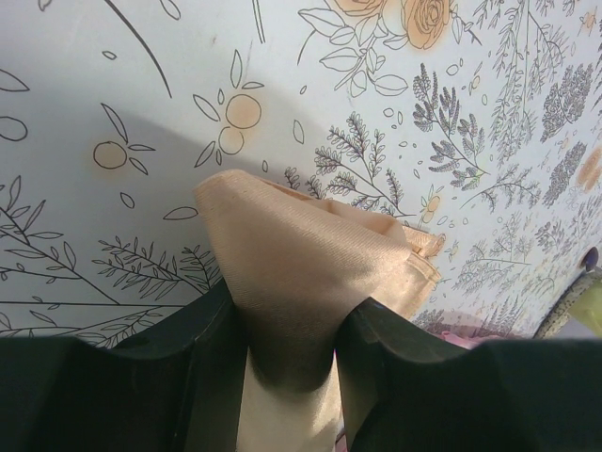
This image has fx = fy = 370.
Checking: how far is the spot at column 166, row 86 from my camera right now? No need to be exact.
101 millimeters

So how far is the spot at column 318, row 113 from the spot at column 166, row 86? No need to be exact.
57 millimeters

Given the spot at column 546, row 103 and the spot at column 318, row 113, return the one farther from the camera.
the spot at column 546, row 103

